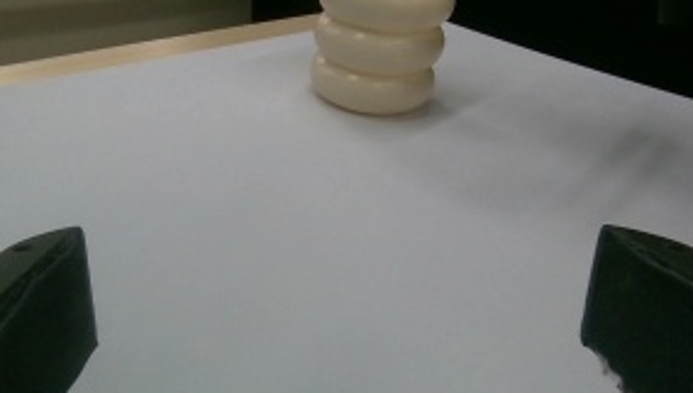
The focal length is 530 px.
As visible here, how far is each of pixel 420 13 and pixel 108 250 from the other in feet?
0.871

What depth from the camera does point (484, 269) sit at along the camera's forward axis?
28.3 cm

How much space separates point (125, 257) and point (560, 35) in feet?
2.818

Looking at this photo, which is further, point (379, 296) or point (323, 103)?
point (323, 103)

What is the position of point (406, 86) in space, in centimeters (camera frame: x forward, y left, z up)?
(41.8, -4.4, 8.4)

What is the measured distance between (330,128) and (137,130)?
0.456 feet

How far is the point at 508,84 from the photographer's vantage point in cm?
52.8

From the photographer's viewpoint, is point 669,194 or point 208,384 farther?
point 669,194

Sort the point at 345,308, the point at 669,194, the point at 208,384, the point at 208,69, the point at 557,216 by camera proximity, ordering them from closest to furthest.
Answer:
1. the point at 208,384
2. the point at 345,308
3. the point at 557,216
4. the point at 669,194
5. the point at 208,69

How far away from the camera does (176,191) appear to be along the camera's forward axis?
0.984ft

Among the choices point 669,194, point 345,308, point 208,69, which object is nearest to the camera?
point 345,308

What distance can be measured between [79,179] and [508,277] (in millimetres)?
245

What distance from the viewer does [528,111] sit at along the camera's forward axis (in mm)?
478

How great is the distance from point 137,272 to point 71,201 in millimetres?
73

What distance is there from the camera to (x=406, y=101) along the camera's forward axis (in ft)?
1.388

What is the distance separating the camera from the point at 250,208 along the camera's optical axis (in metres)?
0.297

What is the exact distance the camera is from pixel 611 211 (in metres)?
0.355

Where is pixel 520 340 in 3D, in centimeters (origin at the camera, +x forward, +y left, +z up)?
(24.5, -7.7, -6.5)

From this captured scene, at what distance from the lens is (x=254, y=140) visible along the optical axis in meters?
0.367

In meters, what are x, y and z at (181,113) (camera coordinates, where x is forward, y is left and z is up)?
(0.385, 0.123, 0.062)

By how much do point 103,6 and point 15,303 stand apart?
1686 mm

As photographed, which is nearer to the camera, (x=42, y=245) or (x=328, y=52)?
(x=42, y=245)

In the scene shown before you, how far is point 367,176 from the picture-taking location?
346 millimetres
